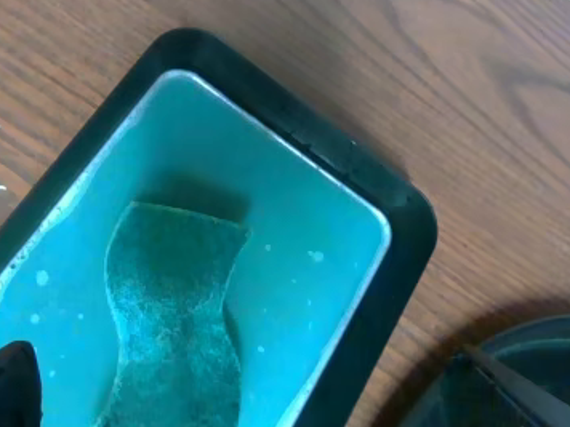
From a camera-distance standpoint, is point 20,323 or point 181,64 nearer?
point 20,323

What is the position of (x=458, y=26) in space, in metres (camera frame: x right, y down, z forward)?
(0.124, -0.135, 0.377)

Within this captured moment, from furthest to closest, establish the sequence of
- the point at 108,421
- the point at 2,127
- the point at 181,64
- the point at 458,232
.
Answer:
the point at 458,232, the point at 181,64, the point at 2,127, the point at 108,421

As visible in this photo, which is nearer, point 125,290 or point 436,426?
point 125,290

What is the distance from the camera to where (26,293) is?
0.250 metres

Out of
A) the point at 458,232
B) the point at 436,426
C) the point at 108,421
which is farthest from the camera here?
the point at 458,232

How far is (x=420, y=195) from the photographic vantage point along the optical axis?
11.62 inches

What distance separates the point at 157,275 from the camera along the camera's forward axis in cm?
24.7

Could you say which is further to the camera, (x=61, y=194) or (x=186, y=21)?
(x=186, y=21)

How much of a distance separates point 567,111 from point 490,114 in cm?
7.1

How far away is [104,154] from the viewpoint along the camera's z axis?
273 mm

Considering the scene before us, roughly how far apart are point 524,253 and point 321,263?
0.503 ft

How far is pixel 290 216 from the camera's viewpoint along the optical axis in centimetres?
30.6

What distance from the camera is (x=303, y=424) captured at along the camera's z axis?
0.288m

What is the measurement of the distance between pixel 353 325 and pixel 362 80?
156 mm

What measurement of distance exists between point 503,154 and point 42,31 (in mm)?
310

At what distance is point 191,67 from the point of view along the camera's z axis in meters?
0.293

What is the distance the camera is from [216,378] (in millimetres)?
252

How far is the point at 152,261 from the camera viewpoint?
247 millimetres

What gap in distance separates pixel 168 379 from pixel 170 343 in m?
0.017

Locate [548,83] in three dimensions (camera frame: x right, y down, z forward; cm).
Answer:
(19.5, -9.7, 39.8)

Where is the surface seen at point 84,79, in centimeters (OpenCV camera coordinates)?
(-11.3, -7.5, 28.0)

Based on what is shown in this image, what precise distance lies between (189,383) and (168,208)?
83 mm
